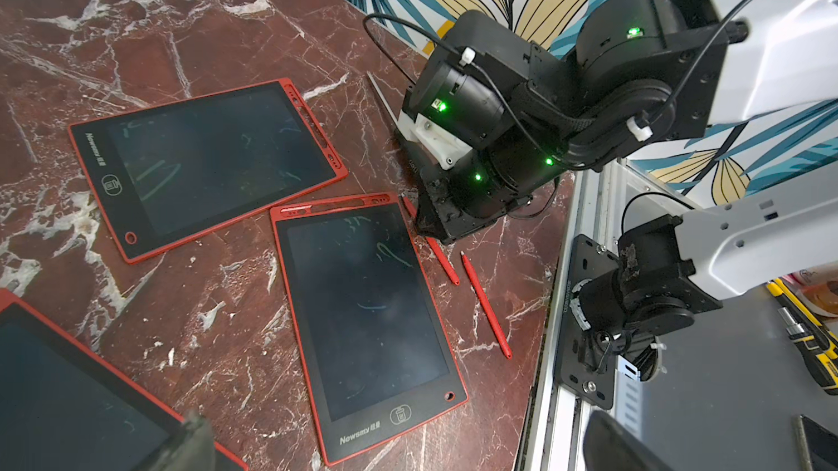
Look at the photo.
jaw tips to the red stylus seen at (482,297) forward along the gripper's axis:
10.8 inches
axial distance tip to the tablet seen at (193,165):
11.4 inches
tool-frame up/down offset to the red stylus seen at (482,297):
down: 7.0 inches
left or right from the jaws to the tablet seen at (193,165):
left
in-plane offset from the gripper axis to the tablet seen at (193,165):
left: 7.9 inches / down: 1.5 inches
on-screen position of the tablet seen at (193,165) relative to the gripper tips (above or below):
above
